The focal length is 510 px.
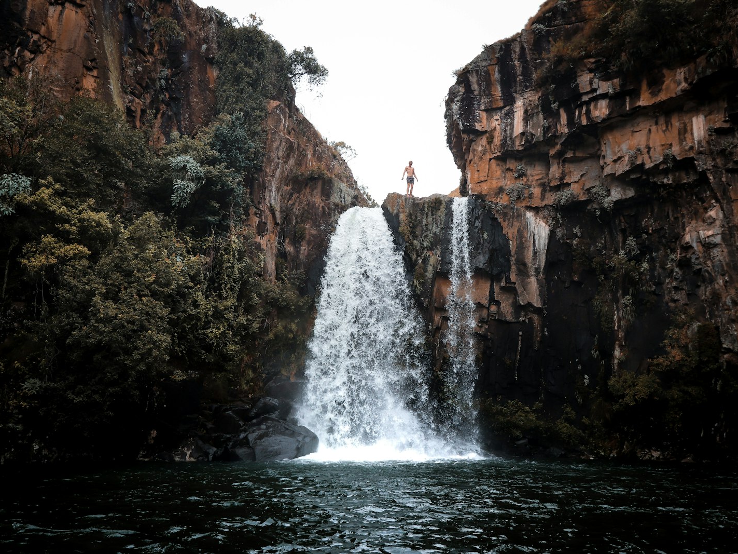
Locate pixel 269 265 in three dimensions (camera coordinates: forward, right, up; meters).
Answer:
(23.83, -4.66, 0.56)

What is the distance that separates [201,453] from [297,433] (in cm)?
323

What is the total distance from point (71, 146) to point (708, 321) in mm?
22865

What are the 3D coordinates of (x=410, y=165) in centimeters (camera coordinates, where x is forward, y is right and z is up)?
(2806, 227, 610)

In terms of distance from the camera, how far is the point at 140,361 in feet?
46.9

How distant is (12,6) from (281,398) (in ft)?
59.2

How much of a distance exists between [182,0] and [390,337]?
2019 centimetres

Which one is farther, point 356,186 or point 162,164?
point 356,186

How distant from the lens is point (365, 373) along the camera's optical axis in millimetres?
21922

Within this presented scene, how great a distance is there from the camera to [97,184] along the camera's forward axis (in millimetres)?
17586

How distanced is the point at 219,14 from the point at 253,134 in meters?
8.25

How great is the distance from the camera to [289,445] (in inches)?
675

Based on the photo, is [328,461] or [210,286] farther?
[210,286]

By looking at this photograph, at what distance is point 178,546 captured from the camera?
6.26m

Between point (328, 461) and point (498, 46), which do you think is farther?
point (498, 46)

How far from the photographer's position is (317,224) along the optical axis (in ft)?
86.2

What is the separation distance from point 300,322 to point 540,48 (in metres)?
17.1

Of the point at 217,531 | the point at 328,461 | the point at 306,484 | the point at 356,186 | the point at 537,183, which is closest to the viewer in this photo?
the point at 217,531

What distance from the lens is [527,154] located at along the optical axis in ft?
80.5

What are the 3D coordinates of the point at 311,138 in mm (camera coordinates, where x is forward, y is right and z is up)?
(29106, -3292, 7876)

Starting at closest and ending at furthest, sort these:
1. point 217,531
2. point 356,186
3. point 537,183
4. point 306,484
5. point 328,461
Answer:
point 217,531 → point 306,484 → point 328,461 → point 537,183 → point 356,186

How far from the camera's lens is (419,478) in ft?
40.8

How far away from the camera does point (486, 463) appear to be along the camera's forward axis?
54.6 feet
